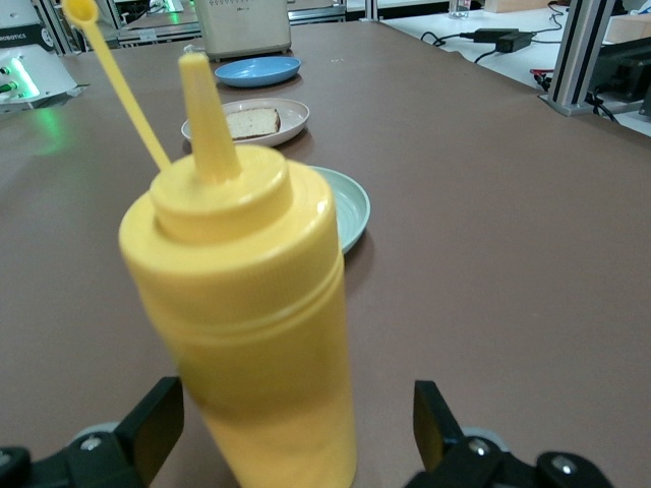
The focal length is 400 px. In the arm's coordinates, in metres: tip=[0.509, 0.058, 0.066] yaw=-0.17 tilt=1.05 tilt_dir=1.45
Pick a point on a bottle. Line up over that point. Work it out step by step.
Bottle: pixel (229, 243)
Where the gripper would land: (301, 388)
Gap right in the image ≈ -0.005 m
Gap up in the image ≈ -0.021 m, after correcting for the viewing angle (in raw pixels, the point is above the landing spot)
Image right, in the arm's axes = (cos(yaw), sin(yaw)) = (cos(-0.17), sin(-0.17)) = (0.986, -0.169)
Image up, in the arm's axes = (-sin(yaw), cos(yaw)) = (0.169, 0.986)
Move = gap right × image right + gap up × image up = -0.005 × (0.986, -0.169) + (-0.021) × (0.169, 0.986) = (-0.008, -0.020) m
Target = tip + move = (0.509, 0.058) + (-0.008, -0.020) = (0.501, 0.038) m
Length of the move = √((-0.008)² + (-0.020)²) = 0.022 m
Lined up already (within 0.02 m)? 0.022 ≥ 0.02, so no
